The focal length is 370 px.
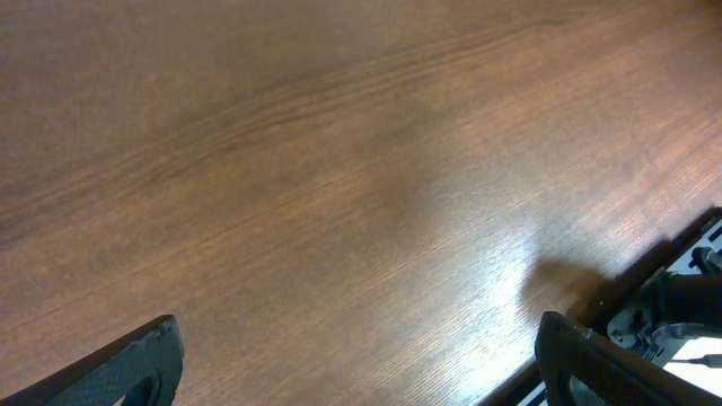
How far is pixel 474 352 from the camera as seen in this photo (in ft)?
1.144

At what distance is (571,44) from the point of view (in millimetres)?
494

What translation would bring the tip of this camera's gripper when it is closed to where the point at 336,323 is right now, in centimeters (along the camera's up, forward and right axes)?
(-7.1, 22.4, -2.1)

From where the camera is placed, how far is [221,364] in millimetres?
287

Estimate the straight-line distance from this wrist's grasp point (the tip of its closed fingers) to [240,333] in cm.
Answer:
23.5

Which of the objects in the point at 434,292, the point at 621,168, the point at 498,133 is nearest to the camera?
the point at 434,292

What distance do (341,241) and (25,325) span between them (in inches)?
9.46

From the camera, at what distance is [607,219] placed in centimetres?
43.7

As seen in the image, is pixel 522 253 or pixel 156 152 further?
pixel 522 253

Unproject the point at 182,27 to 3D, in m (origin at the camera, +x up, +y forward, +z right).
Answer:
(0.168, 0.346, -0.171)

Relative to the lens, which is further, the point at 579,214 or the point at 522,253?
the point at 579,214

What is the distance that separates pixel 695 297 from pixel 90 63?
60.5 cm

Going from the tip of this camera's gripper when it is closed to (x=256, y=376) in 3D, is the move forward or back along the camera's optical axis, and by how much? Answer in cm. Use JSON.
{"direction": "forward", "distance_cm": 19.7}

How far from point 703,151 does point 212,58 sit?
65.7 cm

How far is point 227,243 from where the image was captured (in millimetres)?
310

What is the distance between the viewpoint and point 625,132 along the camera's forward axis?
1.582 feet

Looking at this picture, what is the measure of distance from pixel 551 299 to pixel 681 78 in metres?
0.434

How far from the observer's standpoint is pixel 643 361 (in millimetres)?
67

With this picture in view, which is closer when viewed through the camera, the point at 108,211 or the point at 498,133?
the point at 108,211

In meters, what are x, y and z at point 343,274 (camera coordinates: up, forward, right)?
(-0.064, 0.331, -0.017)

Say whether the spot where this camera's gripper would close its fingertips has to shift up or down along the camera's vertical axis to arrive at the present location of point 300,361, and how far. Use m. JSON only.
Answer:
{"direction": "down", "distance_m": 0.098}

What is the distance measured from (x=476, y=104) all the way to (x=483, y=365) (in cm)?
28.0

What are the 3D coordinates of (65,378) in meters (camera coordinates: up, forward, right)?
(-0.030, 0.063, -0.051)

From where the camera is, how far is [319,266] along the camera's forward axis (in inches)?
12.88

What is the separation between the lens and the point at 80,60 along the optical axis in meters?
0.313

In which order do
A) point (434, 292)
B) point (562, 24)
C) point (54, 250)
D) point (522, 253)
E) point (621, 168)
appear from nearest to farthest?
point (54, 250), point (434, 292), point (522, 253), point (621, 168), point (562, 24)

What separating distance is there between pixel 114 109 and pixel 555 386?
36.3 centimetres
